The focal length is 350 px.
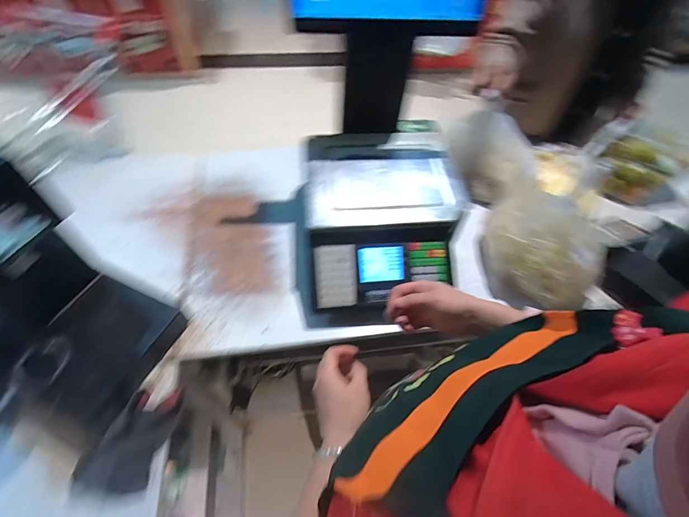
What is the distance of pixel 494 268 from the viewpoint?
80.5cm

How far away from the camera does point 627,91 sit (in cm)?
92.7

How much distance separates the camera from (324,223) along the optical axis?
28.29 inches

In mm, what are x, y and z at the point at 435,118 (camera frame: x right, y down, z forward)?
(589, -908, 2254)

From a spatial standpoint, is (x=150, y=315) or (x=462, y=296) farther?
(x=150, y=315)

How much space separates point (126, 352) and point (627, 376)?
2.369 ft

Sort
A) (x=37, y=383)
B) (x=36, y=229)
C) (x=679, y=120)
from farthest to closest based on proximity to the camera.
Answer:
1. (x=679, y=120)
2. (x=37, y=383)
3. (x=36, y=229)

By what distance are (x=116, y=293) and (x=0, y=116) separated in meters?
1.54

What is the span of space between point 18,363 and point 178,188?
1.636ft

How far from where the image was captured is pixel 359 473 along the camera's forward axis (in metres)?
0.27

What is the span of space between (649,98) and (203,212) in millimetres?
1101

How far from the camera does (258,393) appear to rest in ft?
4.09

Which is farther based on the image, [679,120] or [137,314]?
[679,120]

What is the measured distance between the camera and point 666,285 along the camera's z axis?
737 mm

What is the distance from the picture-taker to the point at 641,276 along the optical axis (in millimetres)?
749

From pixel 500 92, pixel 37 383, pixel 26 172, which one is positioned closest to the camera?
pixel 37 383

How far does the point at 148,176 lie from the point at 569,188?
3.637 ft

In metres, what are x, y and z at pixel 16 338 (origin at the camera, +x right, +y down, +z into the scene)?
(-0.582, 0.141, 0.617)

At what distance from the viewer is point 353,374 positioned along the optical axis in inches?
18.22

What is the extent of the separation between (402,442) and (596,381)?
139 millimetres

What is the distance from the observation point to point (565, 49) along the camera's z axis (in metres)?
0.79

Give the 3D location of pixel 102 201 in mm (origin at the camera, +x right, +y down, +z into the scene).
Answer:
(-584, -138, 838)

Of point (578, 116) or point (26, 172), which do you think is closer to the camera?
point (578, 116)
